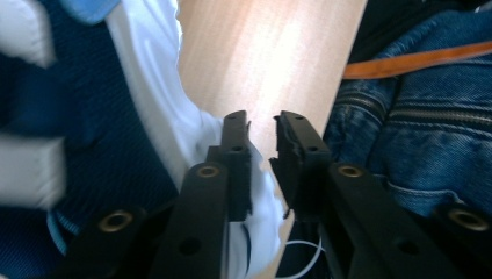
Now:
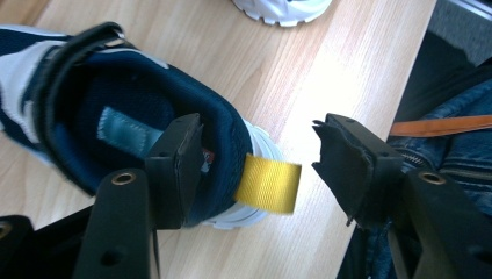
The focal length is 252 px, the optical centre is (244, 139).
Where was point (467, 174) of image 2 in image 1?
[417, 114]
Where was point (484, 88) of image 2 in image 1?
[432, 24]
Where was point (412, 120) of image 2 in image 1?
[364, 60]
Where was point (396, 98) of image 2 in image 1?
[350, 34]
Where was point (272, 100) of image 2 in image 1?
[209, 40]
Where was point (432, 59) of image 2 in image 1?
out of view
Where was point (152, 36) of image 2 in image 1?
out of view
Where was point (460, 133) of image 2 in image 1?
[410, 71]
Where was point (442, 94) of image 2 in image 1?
[392, 32]
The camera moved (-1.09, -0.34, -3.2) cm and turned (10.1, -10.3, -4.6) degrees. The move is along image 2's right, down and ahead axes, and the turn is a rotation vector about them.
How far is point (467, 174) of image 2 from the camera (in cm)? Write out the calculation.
In image 1: (417, 114)
Lens distortion: small
Corrected for the turn = (417, 114) rotated by (-10.1, 10.3, 4.6) degrees = (495, 176)
Disparity in x = 495 − 467 = 28 px
Pixels from centre = 495 − 244 = 251 px
Depth = (focal length × move right − pixels from centre × move ahead) ÷ disparity = (252 × (-1.09) − 251 × (-3.2)) ÷ 28 = (-274.68 − (-803.2)) ÷ 28 = 528.52 ÷ 28 = 18.9 cm
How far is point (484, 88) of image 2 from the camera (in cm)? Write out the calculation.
In image 1: (432, 24)
Lens distortion: small
Corrected for the turn = (432, 24) rotated by (-10.1, 10.3, 4.6) degrees = (507, 78)
Disparity in x = 507 − 484 = 23 px
Pixels from centre = 507 − 244 = 263 px
Depth = (focal length × move right − pixels from centre × move ahead) ÷ disparity = (252 × (-1.09) − 263 × (-3.2)) ÷ 23 = (-274.68 − (-841.6)) ÷ 23 = 566.92 ÷ 23 = 24.6 cm
